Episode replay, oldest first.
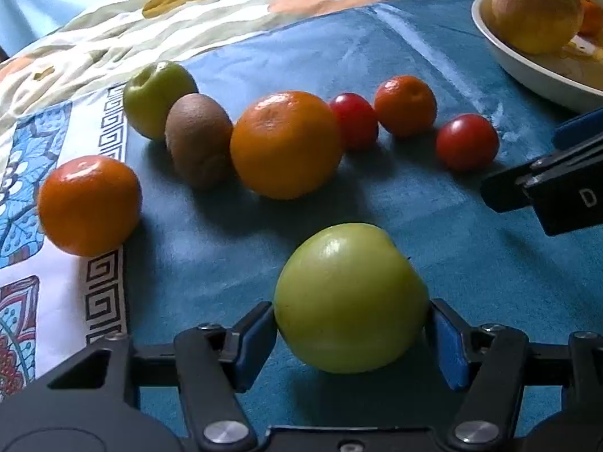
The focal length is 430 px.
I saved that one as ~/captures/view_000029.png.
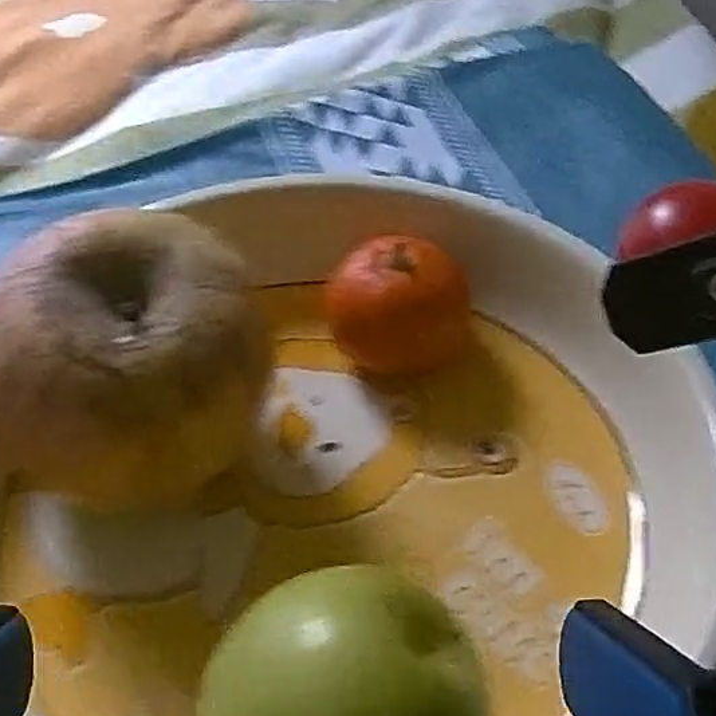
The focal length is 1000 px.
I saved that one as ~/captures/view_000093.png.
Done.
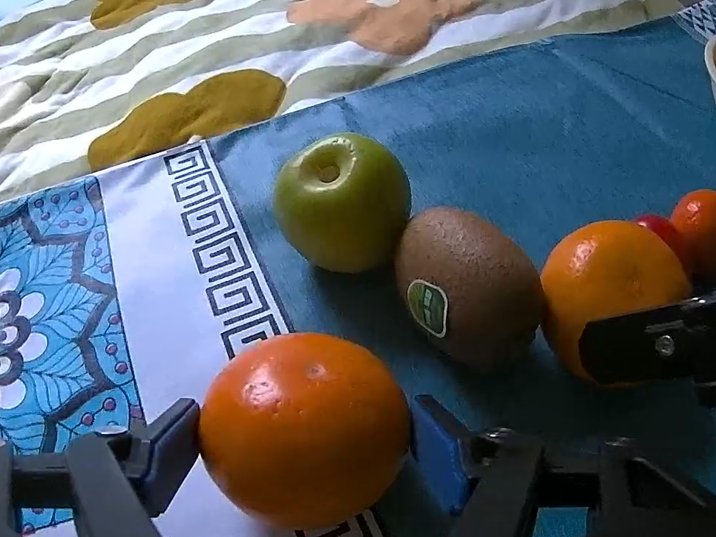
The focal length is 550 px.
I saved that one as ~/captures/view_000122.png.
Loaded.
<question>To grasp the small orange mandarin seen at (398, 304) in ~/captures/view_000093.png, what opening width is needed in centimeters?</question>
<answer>4.0 centimetres.</answer>
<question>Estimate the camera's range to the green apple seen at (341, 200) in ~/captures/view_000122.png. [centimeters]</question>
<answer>19.6 centimetres.</answer>
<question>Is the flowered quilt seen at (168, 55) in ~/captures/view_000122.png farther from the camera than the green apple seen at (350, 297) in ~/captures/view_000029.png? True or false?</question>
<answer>True.</answer>
